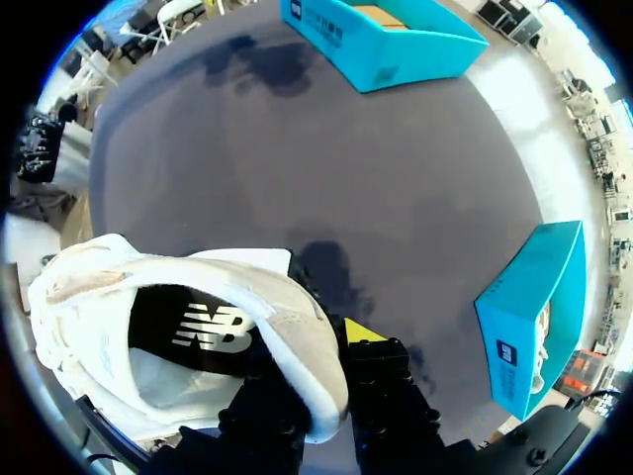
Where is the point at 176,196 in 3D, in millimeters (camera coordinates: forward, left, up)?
(258, 244, 75)

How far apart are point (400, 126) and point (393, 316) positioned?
29.8 cm

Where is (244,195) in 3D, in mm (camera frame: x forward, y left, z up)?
(268, 120, 67)

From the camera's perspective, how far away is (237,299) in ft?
0.241

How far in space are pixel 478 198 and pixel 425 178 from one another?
0.385 feet

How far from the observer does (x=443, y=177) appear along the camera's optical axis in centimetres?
29.2

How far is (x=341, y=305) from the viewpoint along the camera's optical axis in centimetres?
27.7

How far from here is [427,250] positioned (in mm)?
288

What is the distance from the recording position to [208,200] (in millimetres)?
263

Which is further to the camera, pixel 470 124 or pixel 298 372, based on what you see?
pixel 470 124

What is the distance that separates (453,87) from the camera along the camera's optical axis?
30.1 cm

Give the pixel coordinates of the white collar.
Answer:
[286, 326]

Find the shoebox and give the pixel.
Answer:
(523, 326)

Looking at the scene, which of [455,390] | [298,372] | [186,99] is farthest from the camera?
[455,390]

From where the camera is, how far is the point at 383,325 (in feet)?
0.924

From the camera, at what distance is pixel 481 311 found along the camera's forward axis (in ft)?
0.913

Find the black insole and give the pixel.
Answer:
[192, 332]

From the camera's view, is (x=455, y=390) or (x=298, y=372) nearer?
(x=298, y=372)

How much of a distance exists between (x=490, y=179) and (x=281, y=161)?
37.9cm

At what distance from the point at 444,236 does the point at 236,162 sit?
0.333 m
